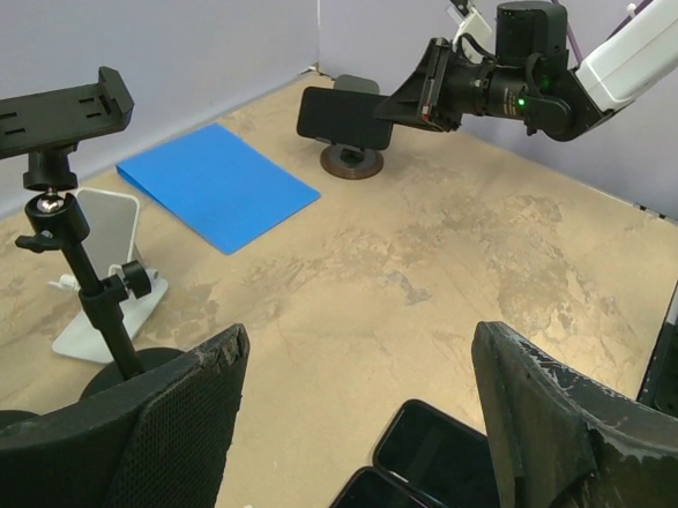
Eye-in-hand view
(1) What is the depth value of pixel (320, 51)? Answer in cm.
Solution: 99.5
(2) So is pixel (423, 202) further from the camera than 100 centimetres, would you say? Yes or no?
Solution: No.
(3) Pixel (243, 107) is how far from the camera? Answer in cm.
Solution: 84.6
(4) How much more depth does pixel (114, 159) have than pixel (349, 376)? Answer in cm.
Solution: 26.4
